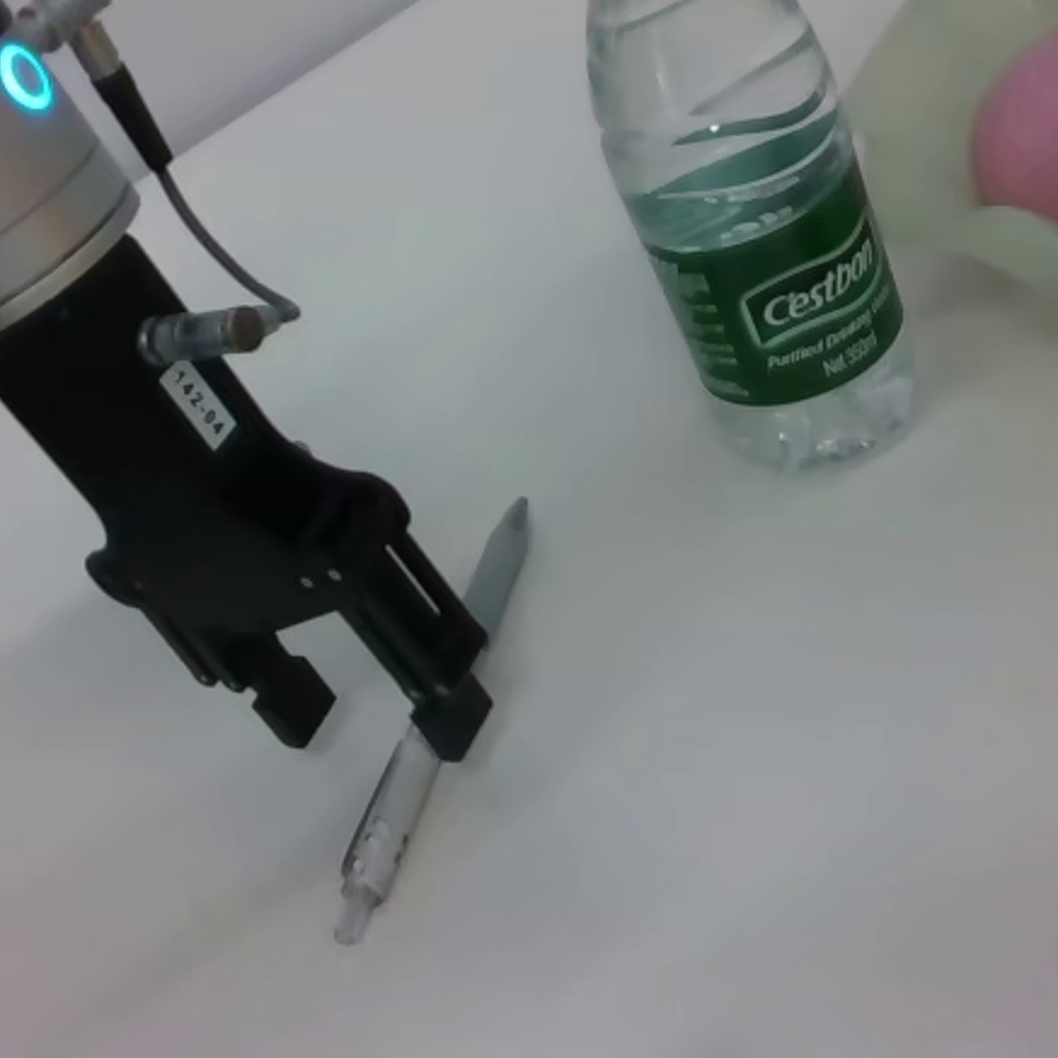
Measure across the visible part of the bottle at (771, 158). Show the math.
Physical size ≈ 5.8 cm
Edge pixels: (626, 207), (851, 132)
Size in the image = √((851 - 626)² + (207 - 132)²) = 237 px
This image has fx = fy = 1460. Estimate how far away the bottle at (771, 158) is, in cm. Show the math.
Depth = focal length · physical size / size in the image = 1460 · 5.8 / 237 = 35.7 cm
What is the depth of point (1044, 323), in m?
0.422
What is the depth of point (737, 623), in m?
0.385
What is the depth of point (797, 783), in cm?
33.9
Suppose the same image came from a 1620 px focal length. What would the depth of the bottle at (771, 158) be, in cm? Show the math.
Depth = focal length · physical size / size in the image = 1620 · 5.8 / 237 = 39.6 cm
